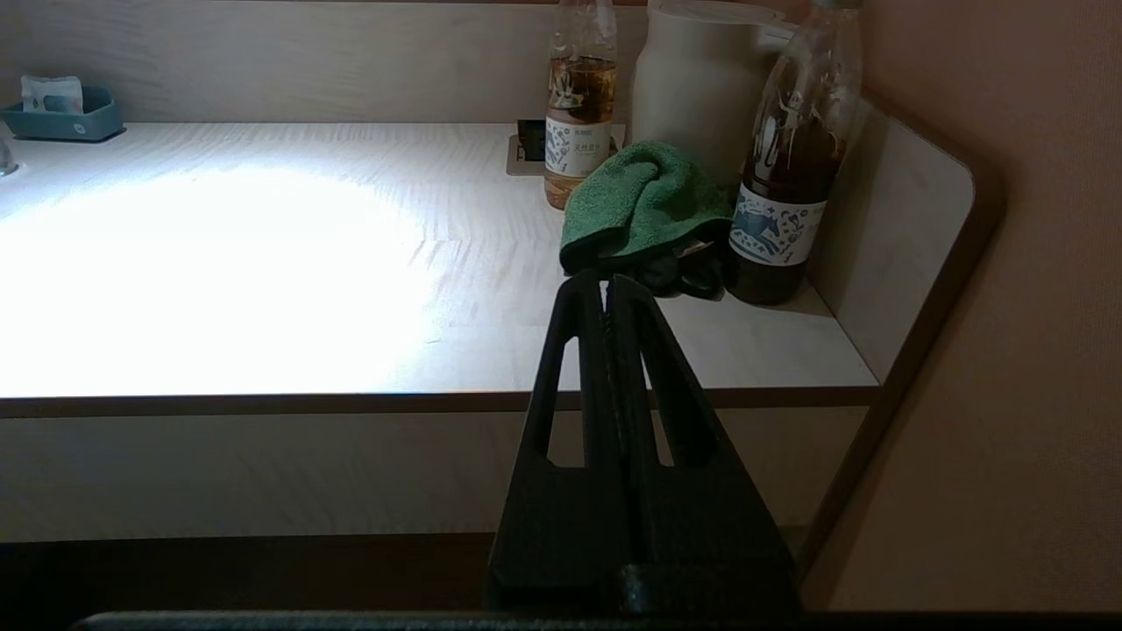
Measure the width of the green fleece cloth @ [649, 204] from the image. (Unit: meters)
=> 0.14 meters
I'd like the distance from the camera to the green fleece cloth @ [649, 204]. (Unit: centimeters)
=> 48 centimeters
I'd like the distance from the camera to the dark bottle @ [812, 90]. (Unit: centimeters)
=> 36 centimeters
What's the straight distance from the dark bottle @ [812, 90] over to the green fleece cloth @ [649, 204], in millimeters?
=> 154 millimeters
